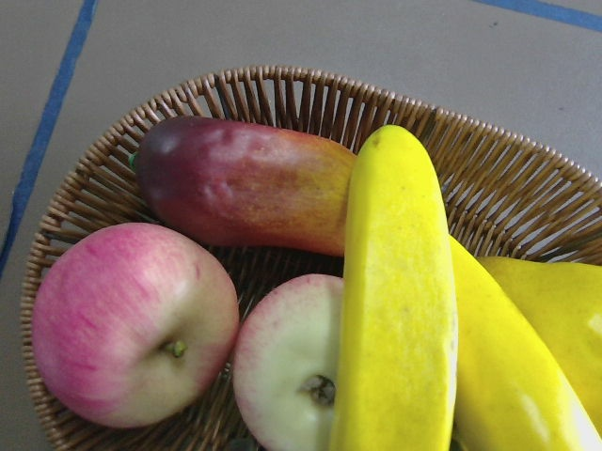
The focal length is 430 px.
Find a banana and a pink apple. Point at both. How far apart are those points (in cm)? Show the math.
Banana: pixel (396, 378), depth ≈ 12.8 cm
Pink apple: pixel (134, 323), depth ≈ 15.8 cm
Offset across the image ≈ 8.9 cm
Depth offset = 15.8 - 12.8 = 3.0 cm
Straight-line distance = √(offset across the image² + depth offset²) = √(8.9² + 3.0²) = 9.4 cm
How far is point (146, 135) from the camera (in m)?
0.20
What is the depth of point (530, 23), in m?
0.26
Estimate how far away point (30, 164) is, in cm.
25.4
